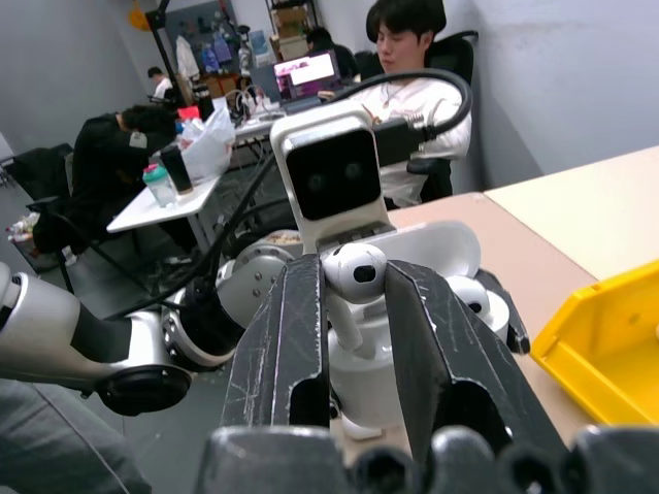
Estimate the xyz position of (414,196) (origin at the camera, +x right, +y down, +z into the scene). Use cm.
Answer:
(24.3, -14.5, 116.3)

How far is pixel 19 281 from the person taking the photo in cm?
25.0

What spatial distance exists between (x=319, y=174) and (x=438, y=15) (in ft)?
3.74

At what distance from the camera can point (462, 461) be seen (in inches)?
1.85

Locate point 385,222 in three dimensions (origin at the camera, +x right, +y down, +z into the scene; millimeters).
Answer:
(27, -12, 195)

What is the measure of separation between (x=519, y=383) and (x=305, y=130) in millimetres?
136

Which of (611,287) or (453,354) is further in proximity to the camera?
(611,287)

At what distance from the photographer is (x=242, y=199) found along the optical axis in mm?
238

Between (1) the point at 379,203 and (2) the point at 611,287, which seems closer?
(1) the point at 379,203

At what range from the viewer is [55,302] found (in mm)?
256

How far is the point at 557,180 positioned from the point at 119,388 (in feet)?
2.15

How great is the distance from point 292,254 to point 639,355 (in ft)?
0.96

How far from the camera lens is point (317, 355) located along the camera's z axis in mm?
62

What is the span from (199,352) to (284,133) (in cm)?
19.4

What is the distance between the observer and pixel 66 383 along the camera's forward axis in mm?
270

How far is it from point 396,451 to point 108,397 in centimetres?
31.0

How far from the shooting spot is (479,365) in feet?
0.20

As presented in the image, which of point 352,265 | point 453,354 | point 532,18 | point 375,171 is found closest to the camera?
point 453,354

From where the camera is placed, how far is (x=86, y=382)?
27.8cm

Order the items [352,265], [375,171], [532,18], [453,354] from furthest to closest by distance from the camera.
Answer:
1. [532,18]
2. [375,171]
3. [352,265]
4. [453,354]

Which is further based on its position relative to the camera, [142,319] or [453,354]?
[142,319]

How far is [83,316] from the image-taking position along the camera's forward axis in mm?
275

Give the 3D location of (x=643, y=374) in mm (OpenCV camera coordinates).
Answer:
(241, 98, 311)
